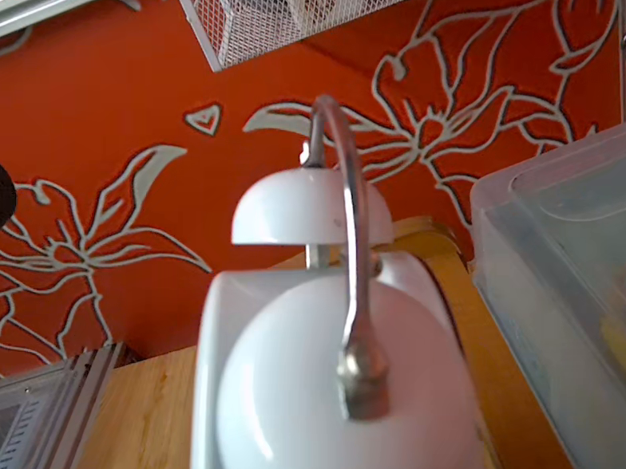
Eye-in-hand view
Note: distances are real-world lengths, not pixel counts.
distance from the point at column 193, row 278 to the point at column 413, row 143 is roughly 13.4 inches
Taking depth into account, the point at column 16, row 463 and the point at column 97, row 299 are 8.0 inches apart.
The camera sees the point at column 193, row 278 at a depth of 29.2 inches.
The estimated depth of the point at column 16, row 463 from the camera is 26.9 inches.
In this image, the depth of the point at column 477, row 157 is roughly 25.7 inches.
